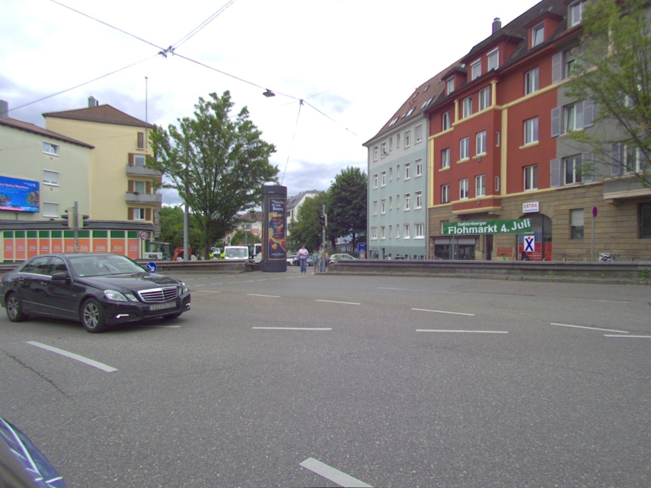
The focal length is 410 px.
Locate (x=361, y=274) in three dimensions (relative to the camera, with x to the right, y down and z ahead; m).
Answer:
(1.73, 1.40, 18.96)

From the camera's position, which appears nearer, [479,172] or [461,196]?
[479,172]

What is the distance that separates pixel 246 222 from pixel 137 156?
2556 centimetres

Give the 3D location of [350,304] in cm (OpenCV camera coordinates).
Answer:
(64, 148, 1018)

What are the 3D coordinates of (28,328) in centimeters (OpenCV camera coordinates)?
(-569, 157, 804)

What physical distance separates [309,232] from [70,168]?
120 feet

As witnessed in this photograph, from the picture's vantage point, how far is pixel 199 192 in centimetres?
2473

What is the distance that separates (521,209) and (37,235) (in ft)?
118

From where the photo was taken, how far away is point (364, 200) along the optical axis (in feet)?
183

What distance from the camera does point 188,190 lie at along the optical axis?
2464 centimetres

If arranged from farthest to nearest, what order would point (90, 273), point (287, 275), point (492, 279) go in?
point (287, 275) > point (492, 279) > point (90, 273)

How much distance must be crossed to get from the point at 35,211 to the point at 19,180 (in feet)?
9.38

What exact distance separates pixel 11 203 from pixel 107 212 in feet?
30.8

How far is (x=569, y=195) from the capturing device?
24667mm

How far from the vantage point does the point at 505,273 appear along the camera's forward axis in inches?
622

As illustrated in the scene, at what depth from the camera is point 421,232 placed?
40.6 meters

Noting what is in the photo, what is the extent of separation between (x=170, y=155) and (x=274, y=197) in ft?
21.1

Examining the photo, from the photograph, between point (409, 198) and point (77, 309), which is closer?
point (77, 309)

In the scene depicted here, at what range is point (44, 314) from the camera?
330 inches

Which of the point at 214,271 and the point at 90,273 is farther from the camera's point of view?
the point at 214,271

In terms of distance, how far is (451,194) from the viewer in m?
36.0

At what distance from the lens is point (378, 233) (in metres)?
49.5

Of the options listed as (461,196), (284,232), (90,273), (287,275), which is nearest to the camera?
(90,273)
